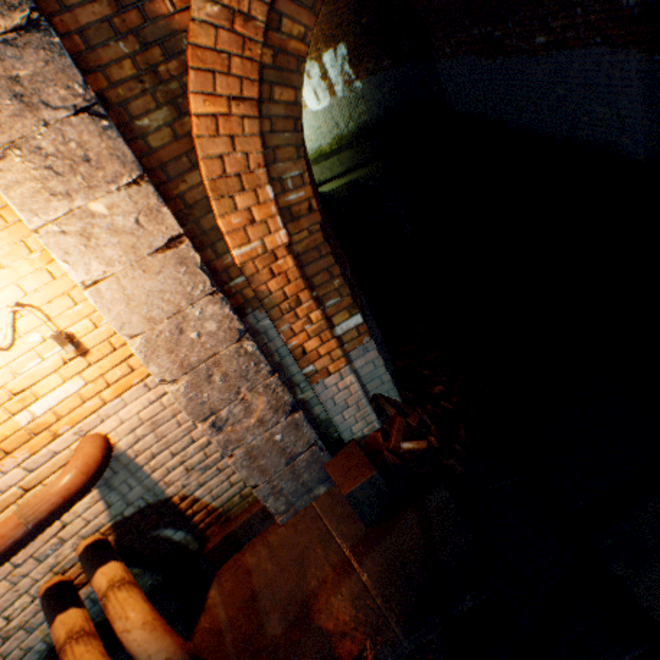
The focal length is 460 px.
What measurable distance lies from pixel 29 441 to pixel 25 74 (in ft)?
6.81

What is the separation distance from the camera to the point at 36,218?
2604mm

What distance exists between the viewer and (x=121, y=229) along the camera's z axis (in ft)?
9.12

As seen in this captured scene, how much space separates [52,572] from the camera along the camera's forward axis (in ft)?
10.5

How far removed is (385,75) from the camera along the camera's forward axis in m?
16.5

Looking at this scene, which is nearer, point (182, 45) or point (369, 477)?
point (182, 45)

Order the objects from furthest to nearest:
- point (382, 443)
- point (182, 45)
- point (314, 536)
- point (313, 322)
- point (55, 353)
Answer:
1. point (382, 443)
2. point (314, 536)
3. point (313, 322)
4. point (55, 353)
5. point (182, 45)

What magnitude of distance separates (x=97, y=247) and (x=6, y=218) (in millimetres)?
481

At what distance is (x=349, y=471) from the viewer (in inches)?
146

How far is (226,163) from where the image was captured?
2.91 meters

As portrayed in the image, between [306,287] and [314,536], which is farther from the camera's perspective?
[314,536]

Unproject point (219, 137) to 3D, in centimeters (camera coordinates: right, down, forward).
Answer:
(-64, -114, 285)

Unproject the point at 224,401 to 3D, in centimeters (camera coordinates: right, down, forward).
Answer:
(-75, 52, 335)

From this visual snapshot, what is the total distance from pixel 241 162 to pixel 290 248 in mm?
699

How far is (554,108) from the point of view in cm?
745

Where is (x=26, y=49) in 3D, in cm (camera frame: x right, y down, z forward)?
(-145, -134, 240)

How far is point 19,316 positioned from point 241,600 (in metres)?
2.60

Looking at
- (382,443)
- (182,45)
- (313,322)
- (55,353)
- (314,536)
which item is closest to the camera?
(182,45)

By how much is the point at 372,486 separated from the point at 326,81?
16.2 meters

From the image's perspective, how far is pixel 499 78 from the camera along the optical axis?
9.09 m

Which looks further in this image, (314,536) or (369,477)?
(314,536)

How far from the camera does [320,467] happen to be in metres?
3.89

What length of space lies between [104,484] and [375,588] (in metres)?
2.11
